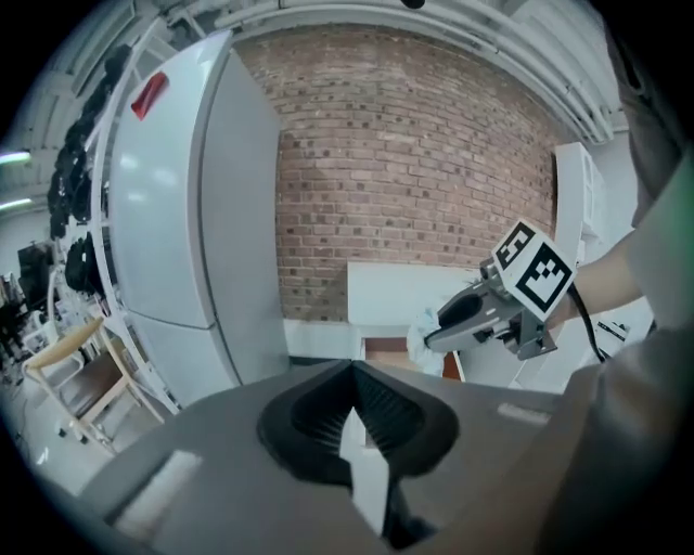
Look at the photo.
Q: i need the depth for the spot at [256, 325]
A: 24.2 inches
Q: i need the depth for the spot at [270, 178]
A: 25.8 inches
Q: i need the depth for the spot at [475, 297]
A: 7.7 inches
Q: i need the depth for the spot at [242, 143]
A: 15.5 inches
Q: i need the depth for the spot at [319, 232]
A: 33.4 inches
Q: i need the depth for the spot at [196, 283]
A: 12.2 inches
